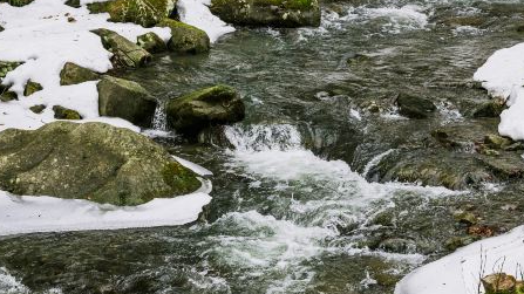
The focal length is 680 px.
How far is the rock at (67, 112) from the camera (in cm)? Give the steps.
Edges: (53, 112), (82, 116)
Real size ≈ 33.0 cm
Size in pixels = √((82 - 53)² + (116 - 112)²) = 29 px
Depth = focal length × real size / size in pixels = 680 × 33.0 / 29 = 773.8 cm
